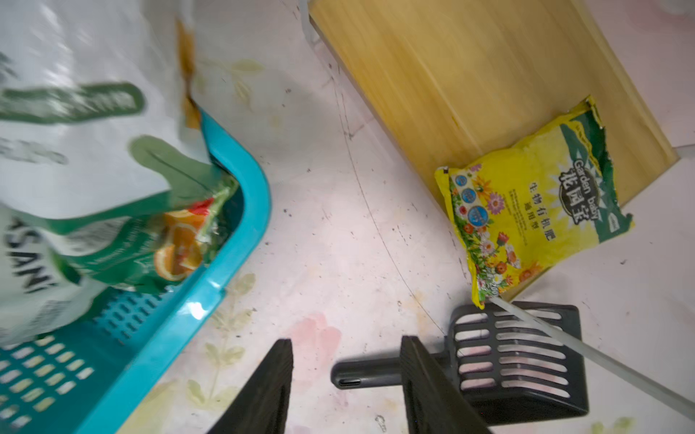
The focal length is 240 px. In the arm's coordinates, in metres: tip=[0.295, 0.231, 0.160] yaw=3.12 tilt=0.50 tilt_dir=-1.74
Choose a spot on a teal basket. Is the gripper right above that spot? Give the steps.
Teal basket: pixel (78, 377)
Spot straight below the gripper: (333, 271)
Offset right in the picture ~ -0.211 m
Offset up in the picture ~ -0.076 m
Picture right, in the arm's axes = (cos(yaw), sin(yaw)) = (cos(3.12), sin(3.12)) = (-1.000, 0.022)
Picture up, in the arm's axes = (-sin(yaw), cos(yaw)) = (-0.022, -1.000)
Move = offset right * picture right + offset up * picture up = -0.211 * (-1.000, 0.022) + (-0.076) * (-0.022, -1.000) = (0.213, 0.071) m
Target = tip + move = (0.295, 0.231) + (0.213, 0.071) = (0.508, 0.302) m
Distance to move = sqrt(0.213**2 + 0.071**2) = 0.225 m
Lined up (within 0.02 m)? 0.225 >= 0.02, so no
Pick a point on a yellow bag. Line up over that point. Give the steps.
Yellow bag: pixel (532, 202)
Spot straight below the gripper: (333, 271)
Offset right in the picture ~ 0.153 m
Offset up in the picture ~ 0.061 m
Picture right, in the arm's axes = (cos(yaw), sin(yaw)) = (cos(3.12), sin(3.12)) = (-1.000, 0.022)
Picture up, in the arm's axes = (-sin(yaw), cos(yaw)) = (-0.022, -1.000)
Move = offset right * picture right + offset up * picture up = 0.153 * (-1.000, 0.022) + 0.061 * (-0.022, -1.000) = (-0.154, -0.058) m
Target = tip + move = (0.295, 0.231) + (-0.154, -0.058) = (0.141, 0.173) m
Distance to move = sqrt((-0.154)**2 + (-0.058)**2) = 0.165 m
Lined up before moving (within 0.02 m)? 0.165 >= 0.02, so no
